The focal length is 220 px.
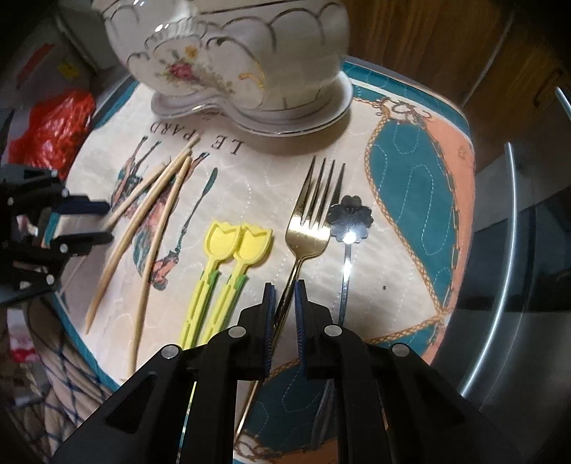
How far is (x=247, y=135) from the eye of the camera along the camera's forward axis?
0.513 ft

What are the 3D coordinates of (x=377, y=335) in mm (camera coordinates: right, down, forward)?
(54, 59, 113)

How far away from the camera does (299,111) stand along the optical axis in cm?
12.4

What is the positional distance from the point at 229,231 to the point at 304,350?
0.087 m

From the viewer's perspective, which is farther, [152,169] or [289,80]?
[152,169]

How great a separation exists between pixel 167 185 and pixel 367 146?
0.511 ft

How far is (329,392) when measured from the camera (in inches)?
4.29

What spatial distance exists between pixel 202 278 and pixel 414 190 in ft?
0.499

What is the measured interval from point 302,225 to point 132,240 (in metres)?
0.132

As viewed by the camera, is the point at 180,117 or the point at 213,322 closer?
the point at 213,322

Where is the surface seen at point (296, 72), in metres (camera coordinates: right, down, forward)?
(0.005, -0.082, 0.089)

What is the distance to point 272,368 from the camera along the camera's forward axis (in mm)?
116

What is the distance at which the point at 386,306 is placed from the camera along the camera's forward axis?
11.6 centimetres

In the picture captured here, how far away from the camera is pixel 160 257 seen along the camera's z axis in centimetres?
13.9

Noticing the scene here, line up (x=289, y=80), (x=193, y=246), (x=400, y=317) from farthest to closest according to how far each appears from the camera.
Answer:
(x=193, y=246) → (x=400, y=317) → (x=289, y=80)

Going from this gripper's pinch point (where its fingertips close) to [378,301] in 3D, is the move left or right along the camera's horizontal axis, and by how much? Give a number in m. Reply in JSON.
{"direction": "right", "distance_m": 0.054}

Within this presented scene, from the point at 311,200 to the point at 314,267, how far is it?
4.3 centimetres

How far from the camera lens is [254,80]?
0.295 ft

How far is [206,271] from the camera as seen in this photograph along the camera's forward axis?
5.04 inches

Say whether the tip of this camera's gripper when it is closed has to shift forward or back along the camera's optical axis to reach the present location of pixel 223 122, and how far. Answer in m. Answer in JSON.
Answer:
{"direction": "forward", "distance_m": 0.033}

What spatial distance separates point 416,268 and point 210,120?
0.196 m

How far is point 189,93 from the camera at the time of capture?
0.133 m

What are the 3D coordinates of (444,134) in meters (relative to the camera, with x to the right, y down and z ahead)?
(0.137, -0.088, 0.138)

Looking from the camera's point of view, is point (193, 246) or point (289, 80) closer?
point (289, 80)

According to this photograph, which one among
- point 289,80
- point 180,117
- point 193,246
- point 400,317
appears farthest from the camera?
point 180,117

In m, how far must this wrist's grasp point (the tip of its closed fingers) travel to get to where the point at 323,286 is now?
0.022

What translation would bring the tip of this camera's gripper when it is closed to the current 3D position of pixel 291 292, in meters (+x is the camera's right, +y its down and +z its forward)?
(0.002, -0.004, -0.004)
